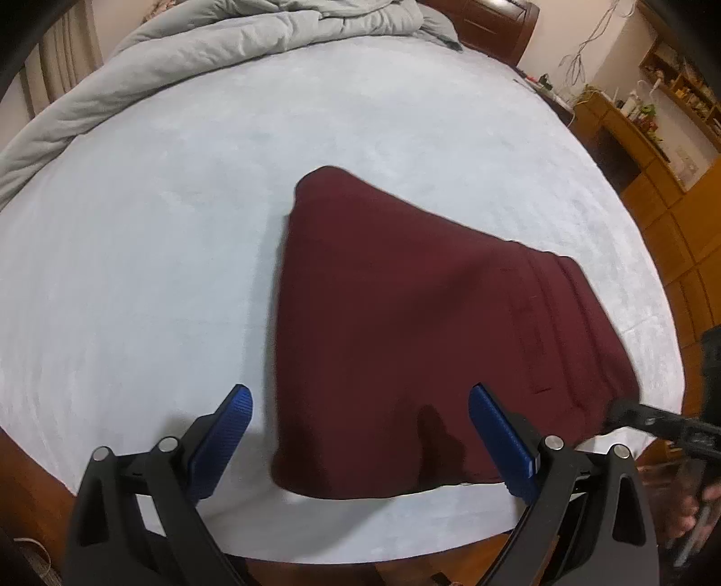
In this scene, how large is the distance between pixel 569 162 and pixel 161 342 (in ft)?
2.942

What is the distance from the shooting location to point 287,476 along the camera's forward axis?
117mm

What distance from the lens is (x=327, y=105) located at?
14.52 inches

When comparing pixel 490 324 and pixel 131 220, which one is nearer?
pixel 490 324

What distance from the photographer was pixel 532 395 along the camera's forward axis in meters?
0.149

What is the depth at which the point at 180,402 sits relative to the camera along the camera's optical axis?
0.542 feet

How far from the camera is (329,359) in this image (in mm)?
135

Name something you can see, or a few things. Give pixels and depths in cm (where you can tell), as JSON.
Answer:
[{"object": "grey duvet", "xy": [203, 50]}, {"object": "pale blue bed", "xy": [158, 226], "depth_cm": 21.7}]

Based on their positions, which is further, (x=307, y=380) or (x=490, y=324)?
(x=490, y=324)

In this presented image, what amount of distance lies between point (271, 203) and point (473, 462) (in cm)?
27.4

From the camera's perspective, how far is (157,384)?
0.541 feet

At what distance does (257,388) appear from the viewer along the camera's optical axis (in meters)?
0.183

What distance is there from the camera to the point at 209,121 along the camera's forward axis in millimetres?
301

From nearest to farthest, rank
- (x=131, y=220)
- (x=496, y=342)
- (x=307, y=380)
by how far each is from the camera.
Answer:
1. (x=307, y=380)
2. (x=496, y=342)
3. (x=131, y=220)

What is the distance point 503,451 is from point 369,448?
6.5cm

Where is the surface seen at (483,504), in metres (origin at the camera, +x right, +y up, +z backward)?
(0.110, -0.173, -0.175)

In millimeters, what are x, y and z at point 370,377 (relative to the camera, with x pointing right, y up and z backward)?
(7, -36, -136)

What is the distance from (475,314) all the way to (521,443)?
4.38 inches
